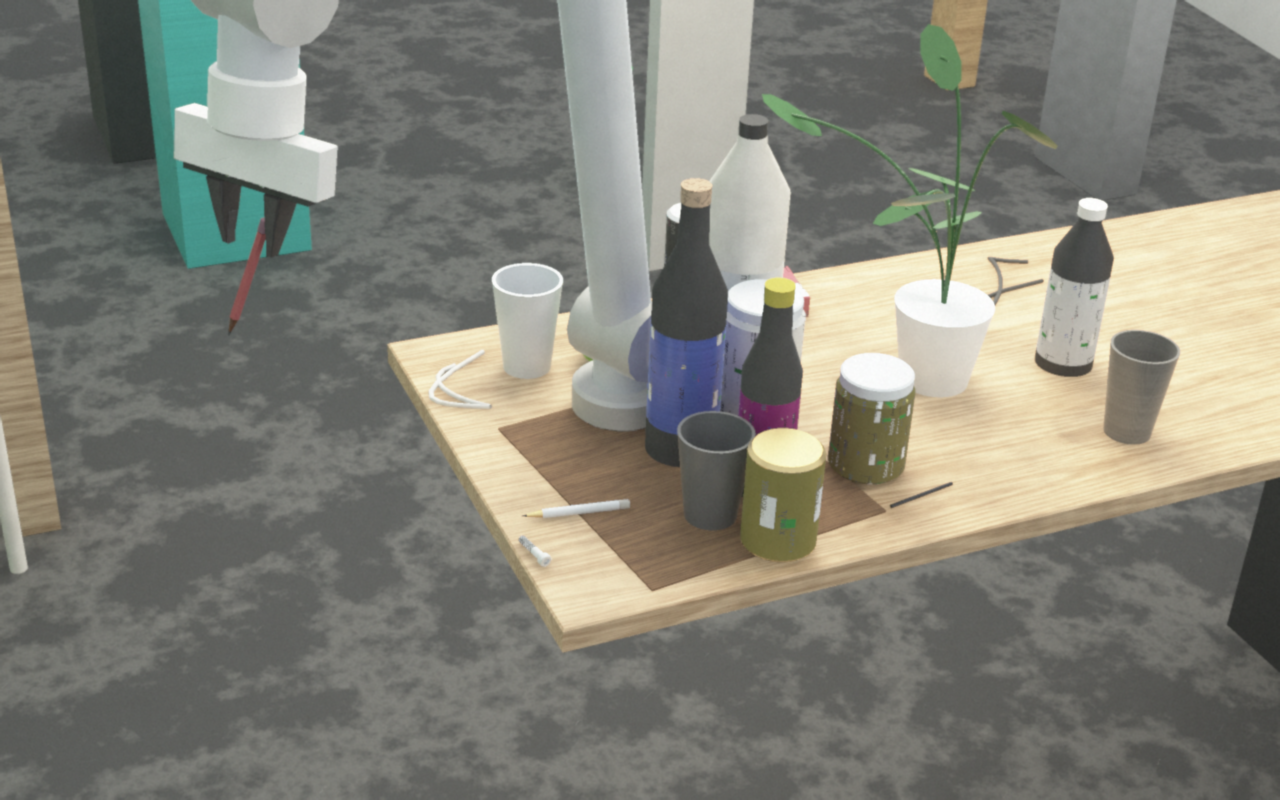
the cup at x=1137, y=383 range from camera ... 185 cm.
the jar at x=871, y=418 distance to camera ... 176 cm.
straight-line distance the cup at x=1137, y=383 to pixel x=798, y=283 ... 45 cm.
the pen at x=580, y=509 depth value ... 174 cm.
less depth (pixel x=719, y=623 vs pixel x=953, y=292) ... Pixel x=953, y=292.
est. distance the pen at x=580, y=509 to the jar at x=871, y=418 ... 30 cm.
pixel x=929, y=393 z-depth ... 196 cm.
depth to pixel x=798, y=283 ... 212 cm.
